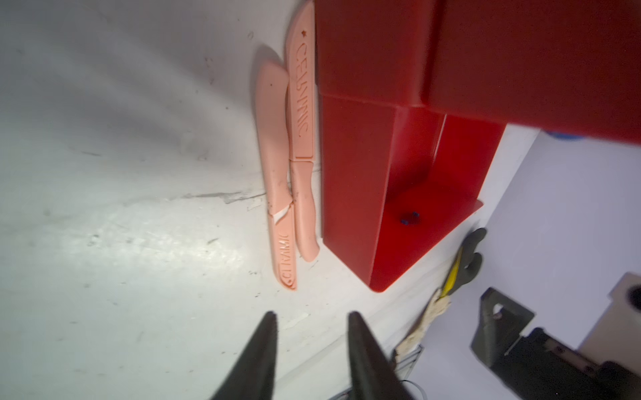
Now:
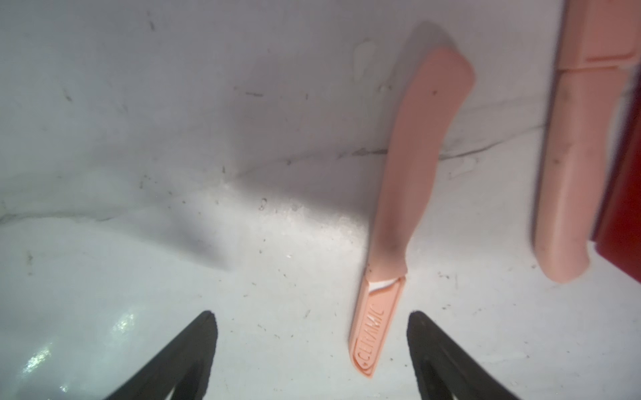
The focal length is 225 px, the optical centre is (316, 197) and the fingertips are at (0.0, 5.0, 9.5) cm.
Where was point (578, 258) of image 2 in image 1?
[314, 246]
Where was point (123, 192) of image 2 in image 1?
out of view
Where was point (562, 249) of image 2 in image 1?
[306, 242]
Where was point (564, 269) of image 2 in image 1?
[309, 253]
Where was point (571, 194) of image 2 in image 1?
[303, 215]
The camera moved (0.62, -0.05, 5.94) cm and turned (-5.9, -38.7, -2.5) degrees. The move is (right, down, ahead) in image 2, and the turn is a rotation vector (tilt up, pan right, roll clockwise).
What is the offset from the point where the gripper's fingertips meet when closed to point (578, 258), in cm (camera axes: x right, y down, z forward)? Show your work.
In image 1: (314, 246)
Lens distortion: small
With the camera's turn undone = (314, 246) rotated by (5.9, 38.7, 2.5) degrees = (489, 235)
Disparity in x = 489 - 578 = -89 px
Pixels from centre = 489 - 316 = 173 px
Depth = (focal length · move right - pixels from centre · move ahead) / disparity = (225 · 0.62 - 173 · 5.94) / (-89) = (139.5 - 1027.62) / (-89) = -888.12 / (-89) = 10.0 cm
Right of the camera = (x - centre x) · depth / focal length = (578 - 316) · 10.0 / 225 = 11.6 cm
Down from the camera = (y - centre y) · depth / focal length = (258 - 197) · 10.0 / 225 = 2.7 cm
From the fingertips = (right, down, depth) - fingertips = (11.6, 2.7, 10.0) - (0.0, 5.0, 9.5) = (11.6, -2.3, 0.5) cm
If I closed now, would that point be between the fingertips? no
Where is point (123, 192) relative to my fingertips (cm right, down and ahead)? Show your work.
In image 1: out of view, so can't triangulate
Depth ≈ 9.1 cm
Right of the camera = (x - centre x) · depth / focal length = (123 - 316) · 9.1 / 225 = -7.8 cm
Down from the camera = (y - centre y) · depth / focal length = (192 - 197) · 9.1 / 225 = -0.2 cm
From the fingertips = (right, down, depth) - fingertips = (-7.8, -0.2, 9.1) - (0.0, 5.0, 9.5) = (-7.8, -5.2, -0.4) cm
If I closed now, would that point be between the fingertips? no
